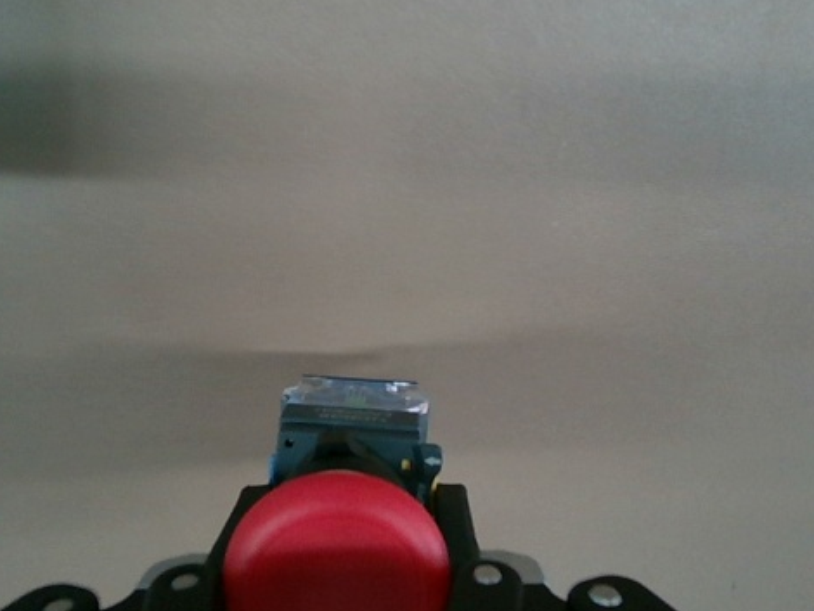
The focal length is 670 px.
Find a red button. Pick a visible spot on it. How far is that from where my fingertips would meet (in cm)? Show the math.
Where the fingertips would meet: pixel (354, 524), depth: about 16.4 cm
Red button: pixel (335, 570), depth: about 11.3 cm
Forward = object depth - fingertip depth = 11.3 - 16.4 = -5.1 cm
Right of the fingertips: about 0.0 cm
Down from the fingertips: about -1.1 cm
Distance = sqrt(forward^2 + right^2 + down^2) = sqrt((-5.1)^2 + 0.0^2 + (-1.1)^2) = 5.2 cm
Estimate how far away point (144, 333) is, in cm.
19.8
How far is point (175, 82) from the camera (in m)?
0.177
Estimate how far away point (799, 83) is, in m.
0.198
